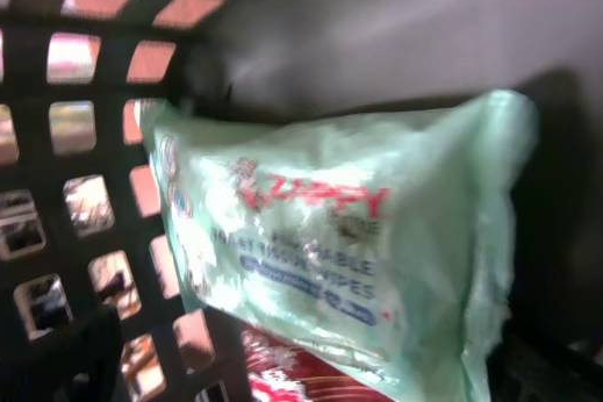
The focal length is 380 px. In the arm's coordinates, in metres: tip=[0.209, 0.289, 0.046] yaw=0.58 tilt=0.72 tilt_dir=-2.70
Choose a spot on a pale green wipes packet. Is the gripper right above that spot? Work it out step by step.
Pale green wipes packet: pixel (341, 222)
Going straight down, the gripper lands at: (298, 321)
Offset right in the image ≈ 0.009 m
Offset up in the image ≈ 0.031 m
Image right, in the arm's axes = (cos(yaw), sin(yaw)) = (cos(0.58), sin(0.58)) = (0.836, 0.548)
Image up, in the arm's axes = (-sin(yaw), cos(yaw)) = (-0.548, 0.836)
Move = offset right × image right + offset up × image up = 0.009 × (0.836, 0.548) + 0.031 × (-0.548, 0.836) = (-0.009, 0.031) m
Goal = tip + move = (0.209, 0.289) + (-0.009, 0.031) = (0.200, 0.320) m
Distance to move = √((-0.009)² + 0.031²) = 0.032 m
Lined up (within 0.02 m)? 0.032 ≥ 0.02, so no
